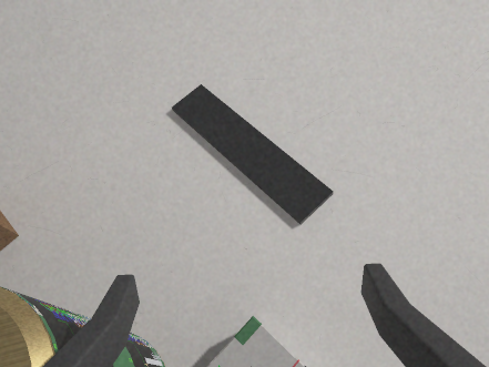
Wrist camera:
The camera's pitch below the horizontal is 61 deg.
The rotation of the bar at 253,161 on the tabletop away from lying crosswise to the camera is 48 deg.
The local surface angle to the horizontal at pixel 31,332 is 45 deg.
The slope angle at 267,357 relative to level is 0 deg.
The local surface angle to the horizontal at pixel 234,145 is 0 deg.
